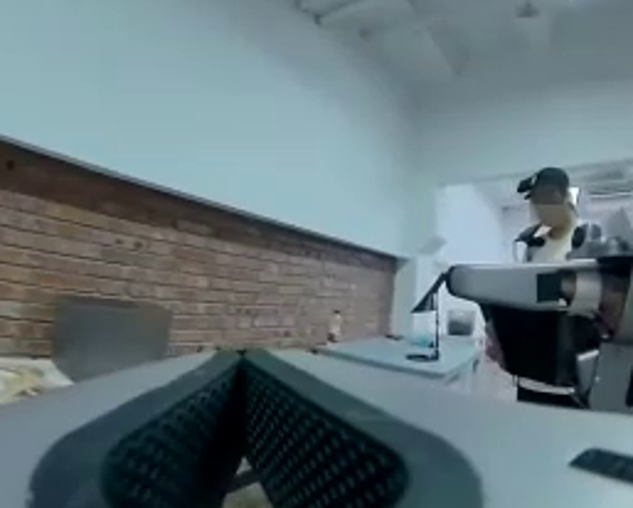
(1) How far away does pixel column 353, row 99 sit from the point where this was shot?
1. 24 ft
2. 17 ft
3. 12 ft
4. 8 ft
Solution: 4
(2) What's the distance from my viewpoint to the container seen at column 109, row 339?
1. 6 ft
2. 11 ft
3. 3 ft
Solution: 3
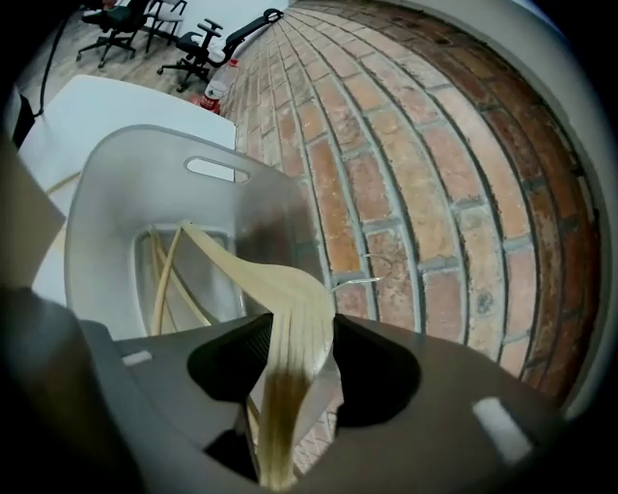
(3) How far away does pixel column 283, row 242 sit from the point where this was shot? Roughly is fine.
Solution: 1 ft
